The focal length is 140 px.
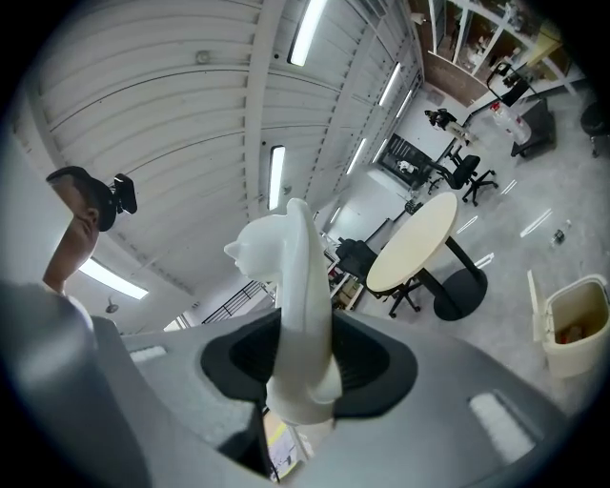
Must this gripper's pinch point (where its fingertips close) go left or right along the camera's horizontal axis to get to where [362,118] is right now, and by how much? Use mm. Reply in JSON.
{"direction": "right", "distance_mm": 1403}

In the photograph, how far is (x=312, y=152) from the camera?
8.556 feet

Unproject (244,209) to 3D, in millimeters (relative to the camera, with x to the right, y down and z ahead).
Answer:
(-1071, -536, 2285)

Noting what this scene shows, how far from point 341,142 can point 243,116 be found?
8.694ft

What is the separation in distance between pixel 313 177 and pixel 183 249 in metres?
2.958

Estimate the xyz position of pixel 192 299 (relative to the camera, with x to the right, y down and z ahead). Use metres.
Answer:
(-2.311, 1.170, 2.306)

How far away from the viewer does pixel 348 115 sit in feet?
8.109

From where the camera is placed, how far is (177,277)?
1.889m

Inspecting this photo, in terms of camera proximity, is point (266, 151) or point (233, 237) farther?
point (233, 237)

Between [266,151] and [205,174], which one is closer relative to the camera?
[205,174]

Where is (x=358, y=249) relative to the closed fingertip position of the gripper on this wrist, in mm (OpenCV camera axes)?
(649, 51, 1667)

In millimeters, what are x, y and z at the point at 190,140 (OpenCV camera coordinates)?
(-1113, -948, 969)

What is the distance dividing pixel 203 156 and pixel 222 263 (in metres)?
2.230

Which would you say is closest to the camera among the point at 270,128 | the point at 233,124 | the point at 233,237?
the point at 233,124

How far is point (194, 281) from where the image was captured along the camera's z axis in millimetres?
2344

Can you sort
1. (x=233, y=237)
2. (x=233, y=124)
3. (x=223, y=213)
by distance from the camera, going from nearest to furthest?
(x=233, y=124) < (x=223, y=213) < (x=233, y=237)

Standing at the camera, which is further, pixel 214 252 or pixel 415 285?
pixel 214 252

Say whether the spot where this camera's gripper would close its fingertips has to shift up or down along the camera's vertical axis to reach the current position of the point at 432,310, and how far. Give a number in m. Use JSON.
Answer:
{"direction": "down", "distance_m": 0.569}

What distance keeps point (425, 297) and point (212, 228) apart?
9.456 ft

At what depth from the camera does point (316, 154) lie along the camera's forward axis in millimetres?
2763

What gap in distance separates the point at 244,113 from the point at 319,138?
5.484 ft

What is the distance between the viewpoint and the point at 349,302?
2661 millimetres

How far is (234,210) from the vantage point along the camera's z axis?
2127 millimetres

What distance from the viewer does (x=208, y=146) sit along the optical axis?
45.43 inches

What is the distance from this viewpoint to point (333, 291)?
2.807 m

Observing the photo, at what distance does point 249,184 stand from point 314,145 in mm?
1496

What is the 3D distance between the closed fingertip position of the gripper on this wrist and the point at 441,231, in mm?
793
